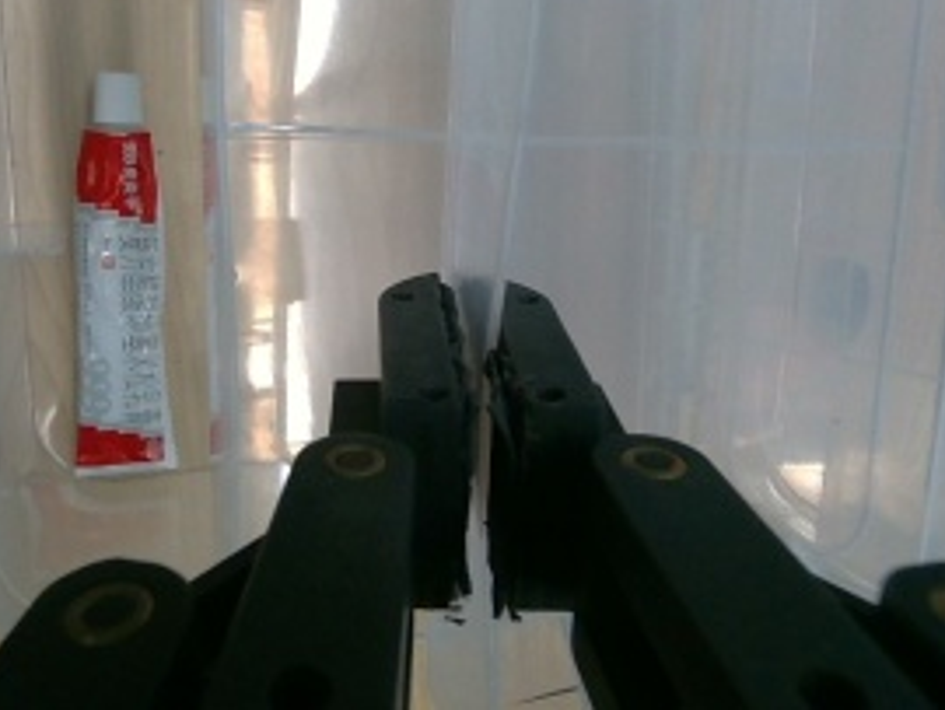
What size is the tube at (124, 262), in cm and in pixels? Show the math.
True span ≈ 13.3 cm
Edges: (124, 75), (124, 470)
Span in pixels = 470 - 75 = 395 px
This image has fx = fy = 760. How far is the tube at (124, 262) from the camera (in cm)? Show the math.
Depth = focal length × true span / span in pixels = 760 × 13.3 / 395 = 25.6 cm
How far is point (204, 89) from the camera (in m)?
0.262
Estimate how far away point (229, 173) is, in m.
0.265
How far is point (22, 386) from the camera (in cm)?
25.6
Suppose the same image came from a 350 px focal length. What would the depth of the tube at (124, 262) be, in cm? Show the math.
Depth = focal length × true span / span in pixels = 350 × 13.3 / 395 = 11.8 cm
